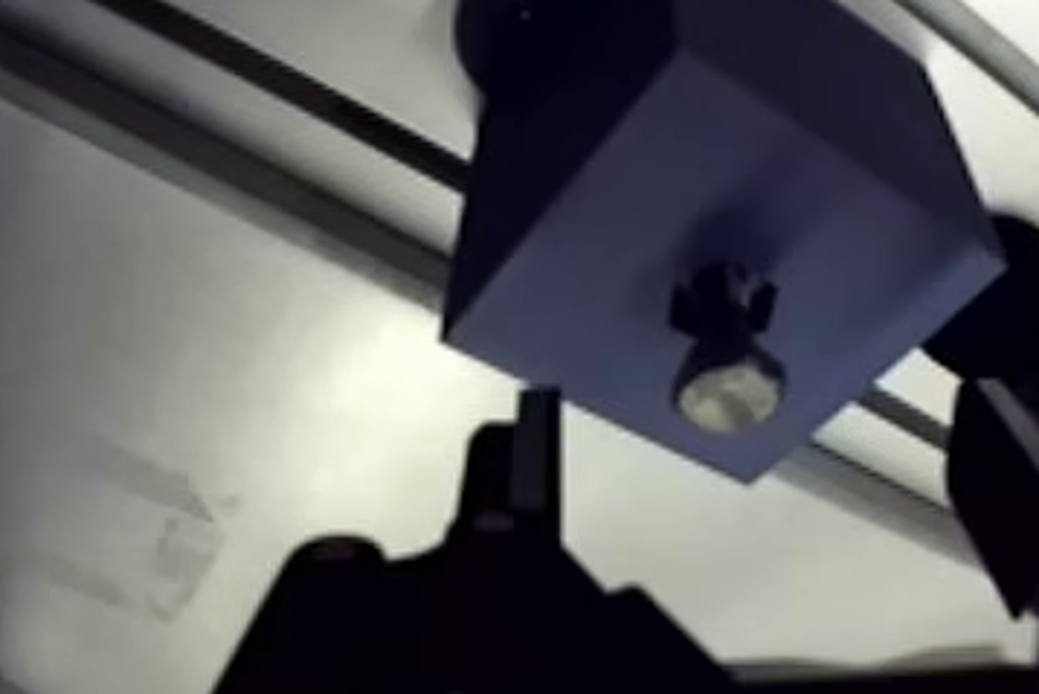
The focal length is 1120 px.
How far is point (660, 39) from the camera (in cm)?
17.3
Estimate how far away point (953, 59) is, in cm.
23.8
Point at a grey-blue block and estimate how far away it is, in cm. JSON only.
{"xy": [706, 184], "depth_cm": 17.9}
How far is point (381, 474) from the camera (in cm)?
32.4
